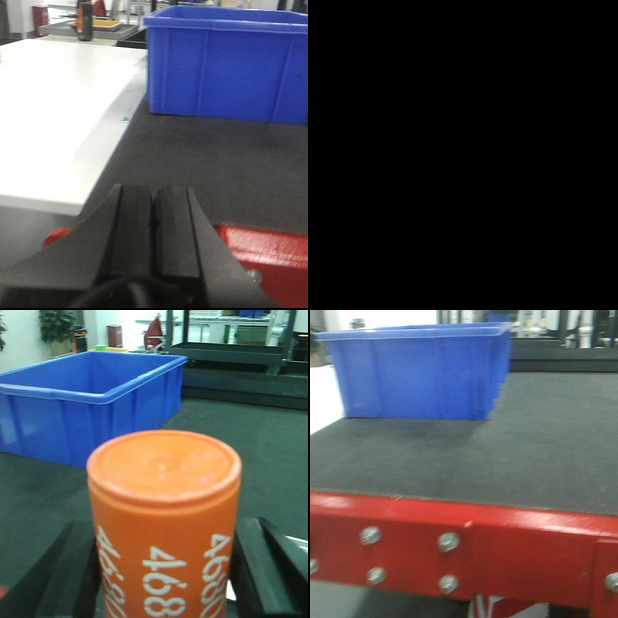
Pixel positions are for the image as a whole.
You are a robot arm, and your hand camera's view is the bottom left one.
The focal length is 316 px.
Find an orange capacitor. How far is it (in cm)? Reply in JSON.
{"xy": [164, 503], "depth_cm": 7.6}
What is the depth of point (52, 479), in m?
0.648
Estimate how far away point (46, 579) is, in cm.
8.3
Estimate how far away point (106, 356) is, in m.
1.031
